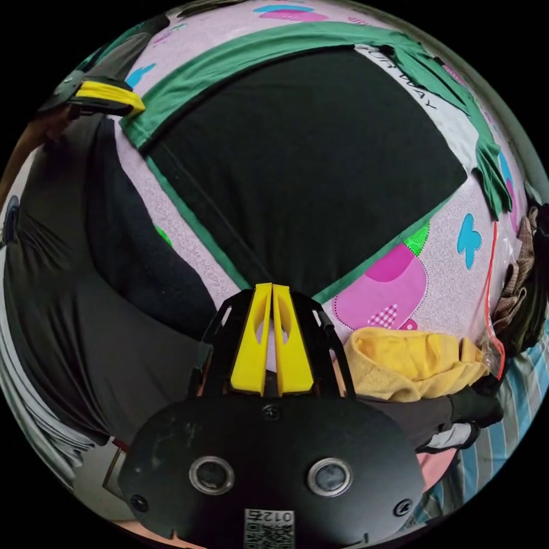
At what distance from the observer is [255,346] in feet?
0.236

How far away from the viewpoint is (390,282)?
162 millimetres

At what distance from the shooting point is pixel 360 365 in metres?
0.139

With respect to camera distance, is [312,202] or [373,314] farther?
[373,314]

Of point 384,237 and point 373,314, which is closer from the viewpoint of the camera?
point 384,237

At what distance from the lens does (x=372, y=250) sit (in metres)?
0.151

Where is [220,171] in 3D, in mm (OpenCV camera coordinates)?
(-53, -103, 143)

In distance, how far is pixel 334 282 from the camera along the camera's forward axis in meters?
0.161

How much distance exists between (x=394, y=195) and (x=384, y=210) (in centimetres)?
2.2

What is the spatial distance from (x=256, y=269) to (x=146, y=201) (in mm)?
158

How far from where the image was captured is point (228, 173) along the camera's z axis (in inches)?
5.64

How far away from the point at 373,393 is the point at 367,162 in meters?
0.257

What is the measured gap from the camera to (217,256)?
165 millimetres

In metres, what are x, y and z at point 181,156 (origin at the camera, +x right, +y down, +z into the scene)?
(-0.102, -0.131, 0.140)

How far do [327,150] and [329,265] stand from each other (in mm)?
114

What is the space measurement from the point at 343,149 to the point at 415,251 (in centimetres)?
13.5

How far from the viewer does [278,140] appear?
131 millimetres

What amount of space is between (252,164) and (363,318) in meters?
0.203

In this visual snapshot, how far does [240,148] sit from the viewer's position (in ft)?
0.445

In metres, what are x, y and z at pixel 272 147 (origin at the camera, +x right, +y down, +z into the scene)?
(-0.002, -0.122, 0.134)
